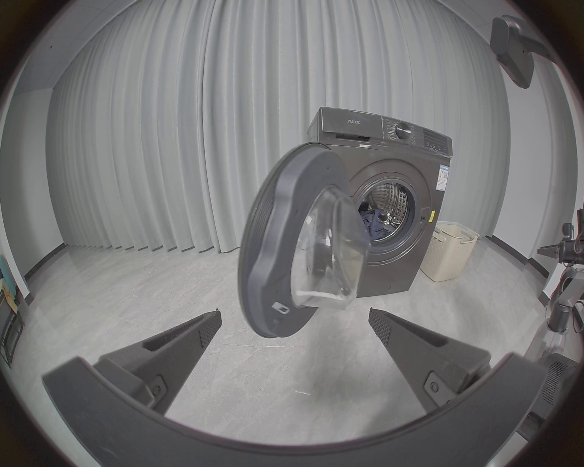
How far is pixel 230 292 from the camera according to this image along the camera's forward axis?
830 millimetres

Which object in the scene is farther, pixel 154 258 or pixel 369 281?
pixel 154 258

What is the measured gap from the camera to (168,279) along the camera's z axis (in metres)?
0.879

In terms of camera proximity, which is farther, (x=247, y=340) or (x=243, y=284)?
(x=247, y=340)

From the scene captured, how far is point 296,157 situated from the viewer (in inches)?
8.81

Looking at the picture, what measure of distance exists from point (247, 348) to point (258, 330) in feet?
1.490

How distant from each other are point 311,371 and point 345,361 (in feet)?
0.463

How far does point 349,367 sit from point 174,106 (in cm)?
167.4

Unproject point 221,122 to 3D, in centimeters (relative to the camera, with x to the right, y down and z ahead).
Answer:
(-43.9, -70.0, 81.9)

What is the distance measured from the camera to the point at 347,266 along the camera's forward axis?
26.6 cm

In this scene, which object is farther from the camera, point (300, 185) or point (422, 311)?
point (422, 311)

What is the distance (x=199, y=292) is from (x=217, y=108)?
1130 millimetres

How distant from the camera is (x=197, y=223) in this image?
3.538 feet

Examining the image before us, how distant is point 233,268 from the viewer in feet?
3.376

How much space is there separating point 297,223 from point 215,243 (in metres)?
1.084

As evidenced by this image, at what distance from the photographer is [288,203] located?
0.203 meters

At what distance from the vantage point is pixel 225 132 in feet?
2.781

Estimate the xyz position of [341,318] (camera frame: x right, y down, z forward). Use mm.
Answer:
(237, 403, 675)

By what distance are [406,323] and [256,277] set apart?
17.1 centimetres

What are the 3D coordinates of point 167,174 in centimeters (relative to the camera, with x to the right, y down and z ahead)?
(-88.8, -41.8, 91.0)

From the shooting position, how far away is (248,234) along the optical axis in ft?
0.613

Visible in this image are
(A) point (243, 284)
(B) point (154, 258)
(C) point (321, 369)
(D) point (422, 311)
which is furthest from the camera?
(B) point (154, 258)

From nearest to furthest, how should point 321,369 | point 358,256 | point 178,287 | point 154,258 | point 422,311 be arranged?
point 358,256 → point 321,369 → point 422,311 → point 178,287 → point 154,258
